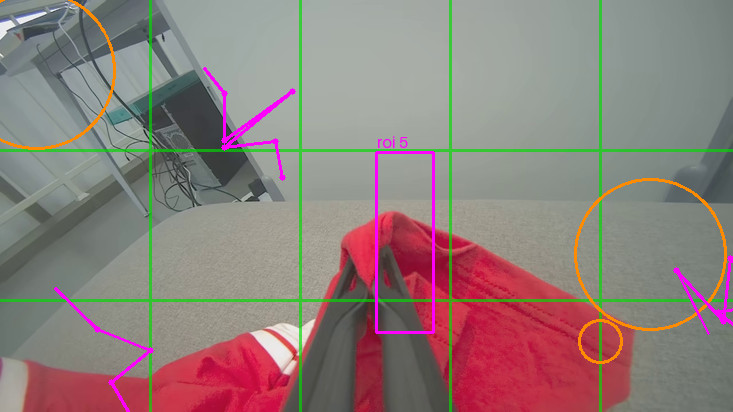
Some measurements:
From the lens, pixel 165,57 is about 1436 millimeters away.
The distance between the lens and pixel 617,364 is 147 millimeters.
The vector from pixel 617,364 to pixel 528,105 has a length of 442 millimeters.
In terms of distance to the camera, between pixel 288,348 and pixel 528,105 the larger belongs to pixel 528,105.
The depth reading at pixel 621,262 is 207 millimeters.
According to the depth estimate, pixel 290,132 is 689 millimeters from the camera.
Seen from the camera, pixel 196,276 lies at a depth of 338 millimeters.
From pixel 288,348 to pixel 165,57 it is 1880 millimeters.
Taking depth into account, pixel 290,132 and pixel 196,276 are 458 millimeters apart.
